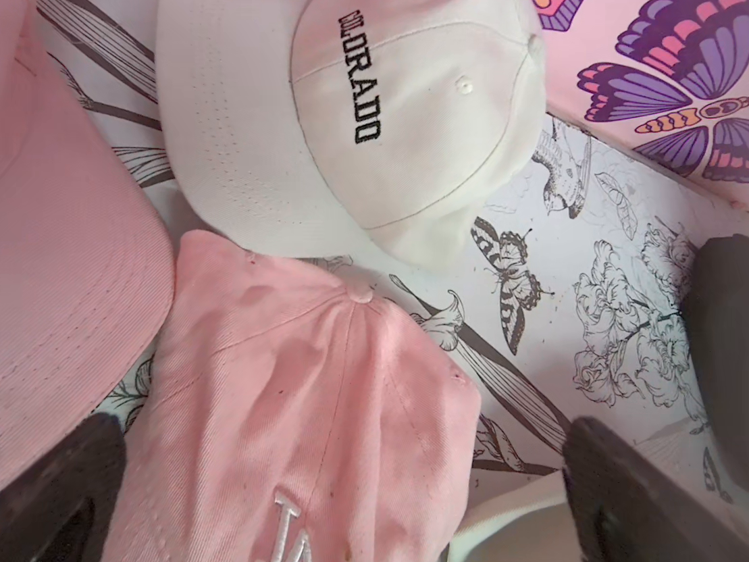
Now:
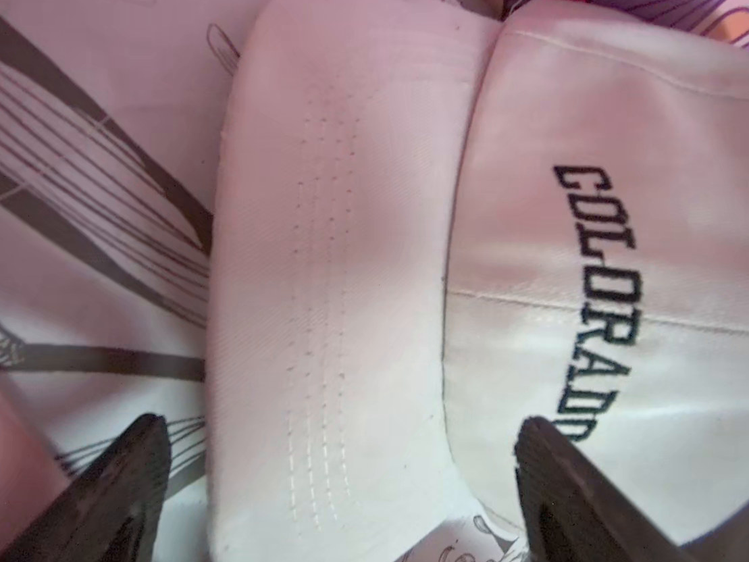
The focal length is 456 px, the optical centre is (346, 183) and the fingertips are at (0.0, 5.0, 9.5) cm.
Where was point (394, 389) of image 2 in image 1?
[266, 121]
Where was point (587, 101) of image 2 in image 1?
out of view
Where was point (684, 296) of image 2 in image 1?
[385, 32]
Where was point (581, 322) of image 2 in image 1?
[347, 66]
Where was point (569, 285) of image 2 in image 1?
[337, 51]
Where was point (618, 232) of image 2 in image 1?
[358, 23]
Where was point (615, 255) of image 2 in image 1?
[355, 32]
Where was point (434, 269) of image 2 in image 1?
[283, 74]
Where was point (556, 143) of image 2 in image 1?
[339, 10]
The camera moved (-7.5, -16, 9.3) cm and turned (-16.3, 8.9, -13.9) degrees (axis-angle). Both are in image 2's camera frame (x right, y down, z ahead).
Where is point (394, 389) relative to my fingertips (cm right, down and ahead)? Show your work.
In image 1: (266, 121)
Lens distortion: small
Without the rotation = (266, 121) rotated by (16.3, -8.9, 13.9) degrees = (216, -55)
Shift in y = -55 - 389 = -444 px
Pixels from centre = -55 - 183 = -238 px
Depth = (focal length × move down - pixels from centre × move ahead) / shift = (456 × (-16) - (-238) × 9.3) / (-444) = (-7296 - (-2213.4)) / (-444) = -5082.6 / (-444) = 11.4 cm
Right of the camera ≈ 1.2 cm
Down from the camera ≈ 4.9 cm
Offset = (right, down, depth) - fingertips = (1.2, 4.9, 11.4) - (0.0, 5.0, 9.5) = (1.2, -0.1, 1.9) cm
Between the fingers? no
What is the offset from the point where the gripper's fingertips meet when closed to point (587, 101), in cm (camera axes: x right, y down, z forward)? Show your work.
In image 1: out of view, so can't triangulate
Depth ≈ 14.0 cm
Right of the camera = (x - centre x) × depth / focal length = (587 - 346) × 14.0 / 456 = 7.4 cm
Down from the camera = (y - centre y) × depth / focal length = (101 - 183) × 14.0 / 456 = -2.5 cm
Offset = (right, down, depth) - fingertips = (7.4, -2.5, 14.0) - (0.0, 5.0, 9.5) = (7.4, -7.5, 4.5) cm
Between the fingers? no
